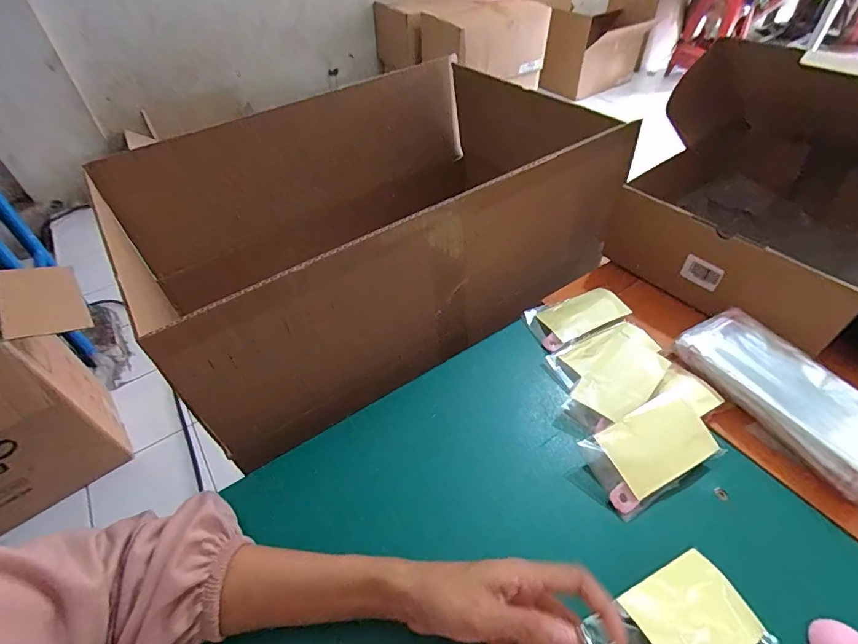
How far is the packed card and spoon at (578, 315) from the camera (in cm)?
51.3
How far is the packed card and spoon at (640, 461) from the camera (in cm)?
38.9
